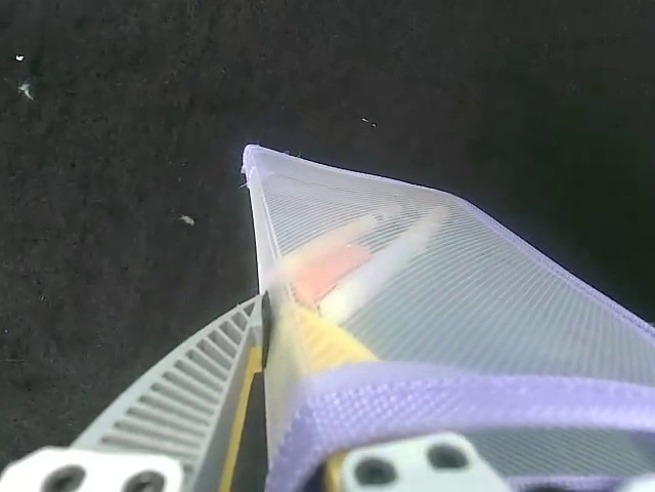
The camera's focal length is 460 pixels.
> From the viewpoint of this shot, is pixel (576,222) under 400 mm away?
yep
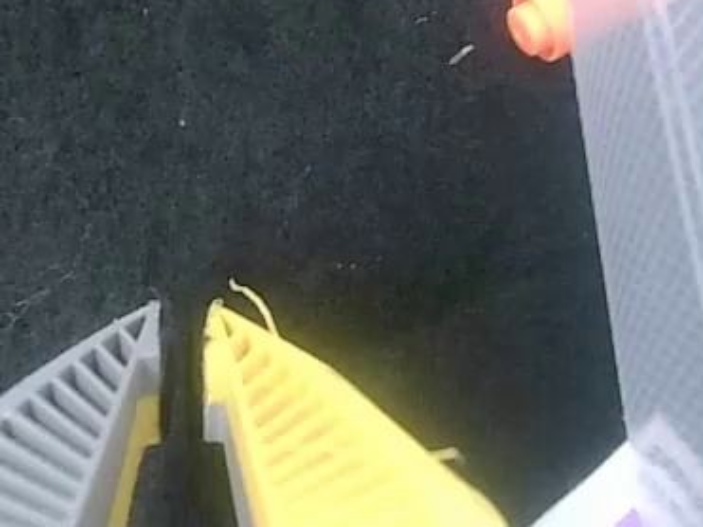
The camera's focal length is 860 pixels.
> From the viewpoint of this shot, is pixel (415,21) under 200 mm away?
yep
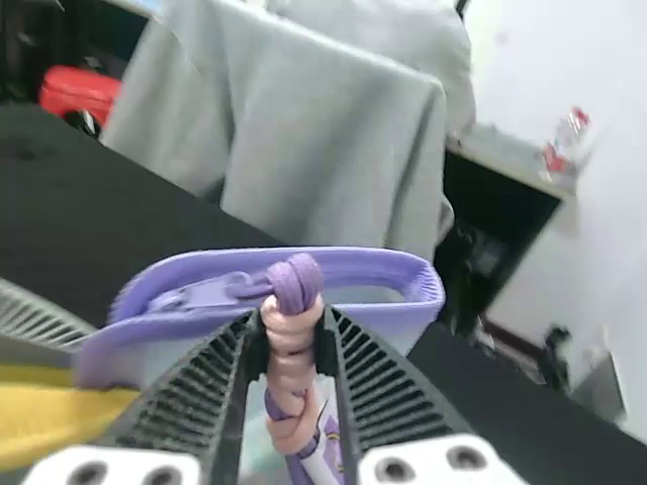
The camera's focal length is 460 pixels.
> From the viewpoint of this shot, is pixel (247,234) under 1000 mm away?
yep
